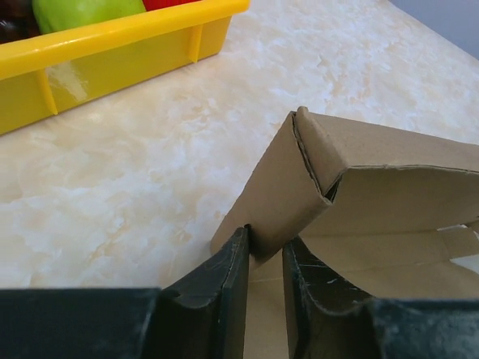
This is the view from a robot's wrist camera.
Question: When listing objects in order starting from the image's left edge, does the green apple at [57, 15] come after or before the gripper?
Answer: before

Question: If the camera panned right, would the box at [387, 203]'s distance from the centre of the view grow?
Answer: no

